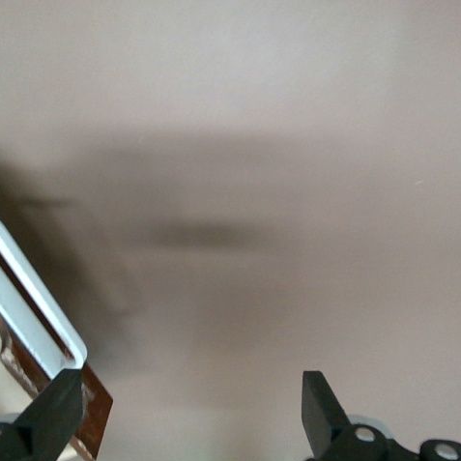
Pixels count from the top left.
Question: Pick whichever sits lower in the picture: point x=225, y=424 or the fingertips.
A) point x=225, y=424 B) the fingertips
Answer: A) point x=225, y=424

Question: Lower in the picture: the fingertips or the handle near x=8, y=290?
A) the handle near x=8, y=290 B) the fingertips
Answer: B) the fingertips

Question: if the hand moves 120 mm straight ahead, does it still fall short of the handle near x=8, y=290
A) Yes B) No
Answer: A) Yes

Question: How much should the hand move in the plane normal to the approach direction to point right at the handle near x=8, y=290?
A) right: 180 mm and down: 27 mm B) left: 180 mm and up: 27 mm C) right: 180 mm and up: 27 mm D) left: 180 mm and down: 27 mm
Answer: D) left: 180 mm and down: 27 mm

